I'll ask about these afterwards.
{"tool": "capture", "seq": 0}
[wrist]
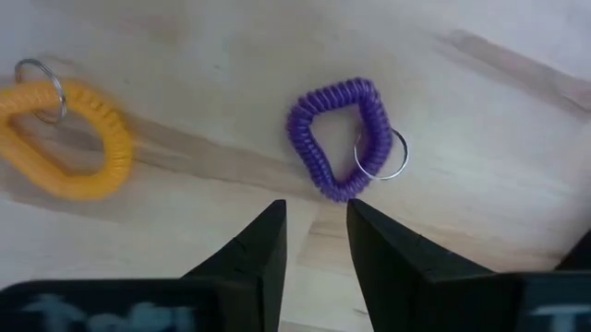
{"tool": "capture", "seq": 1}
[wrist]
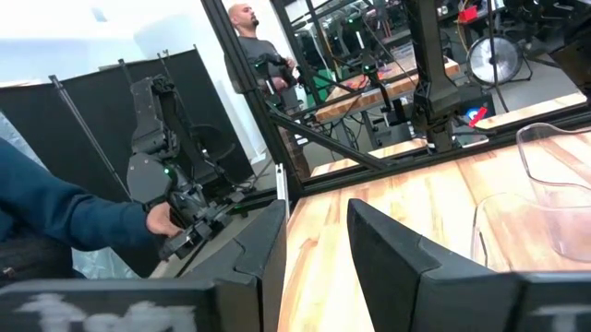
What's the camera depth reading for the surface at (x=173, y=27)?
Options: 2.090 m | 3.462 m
3.462 m
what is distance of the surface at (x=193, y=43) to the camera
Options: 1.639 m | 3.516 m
3.516 m
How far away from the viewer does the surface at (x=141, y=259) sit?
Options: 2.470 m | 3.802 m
2.470 m
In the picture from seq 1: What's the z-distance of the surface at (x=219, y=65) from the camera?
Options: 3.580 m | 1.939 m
3.580 m
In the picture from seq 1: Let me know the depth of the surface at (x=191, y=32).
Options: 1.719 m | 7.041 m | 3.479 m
3.479 m
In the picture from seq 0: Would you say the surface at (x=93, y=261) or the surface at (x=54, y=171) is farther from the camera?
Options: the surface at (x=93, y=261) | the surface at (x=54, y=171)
the surface at (x=93, y=261)
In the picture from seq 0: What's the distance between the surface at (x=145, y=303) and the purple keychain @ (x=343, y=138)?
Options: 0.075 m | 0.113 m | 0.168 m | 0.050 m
0.113 m
